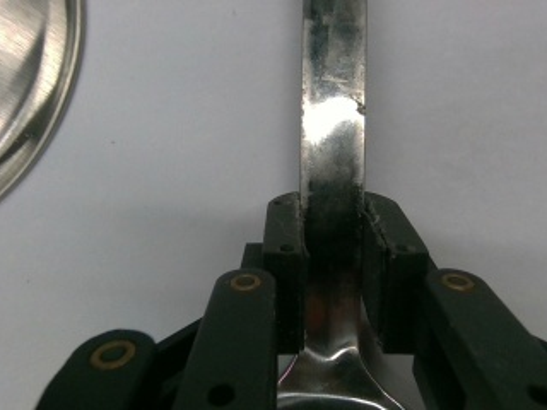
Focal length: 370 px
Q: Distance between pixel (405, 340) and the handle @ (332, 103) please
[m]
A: About 0.055 m
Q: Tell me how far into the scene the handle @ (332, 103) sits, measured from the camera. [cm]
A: About 8.5 cm
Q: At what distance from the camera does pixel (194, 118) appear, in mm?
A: About 116 mm
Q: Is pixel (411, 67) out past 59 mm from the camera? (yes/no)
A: Yes
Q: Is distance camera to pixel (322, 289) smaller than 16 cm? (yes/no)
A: Yes
